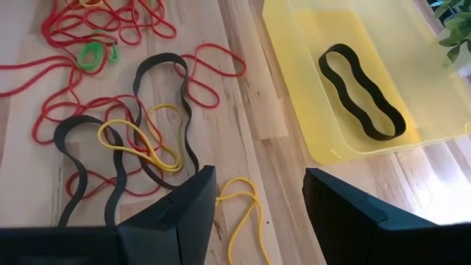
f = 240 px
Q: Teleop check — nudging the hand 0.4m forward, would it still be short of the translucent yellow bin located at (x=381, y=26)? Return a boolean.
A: false
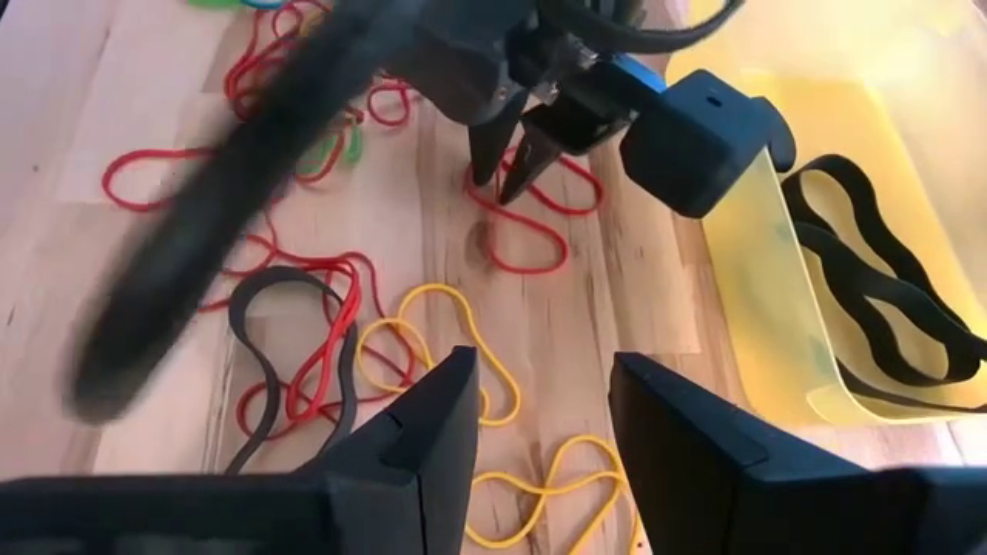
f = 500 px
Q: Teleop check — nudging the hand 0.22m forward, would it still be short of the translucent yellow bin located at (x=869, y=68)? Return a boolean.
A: true
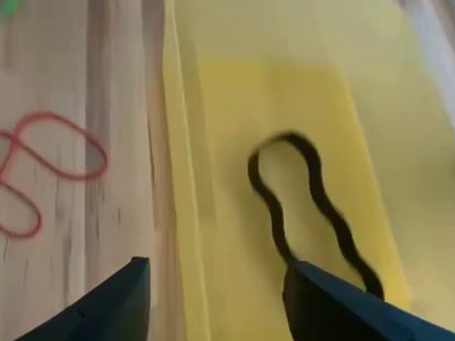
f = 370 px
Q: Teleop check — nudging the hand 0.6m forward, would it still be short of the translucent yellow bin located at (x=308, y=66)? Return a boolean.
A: false
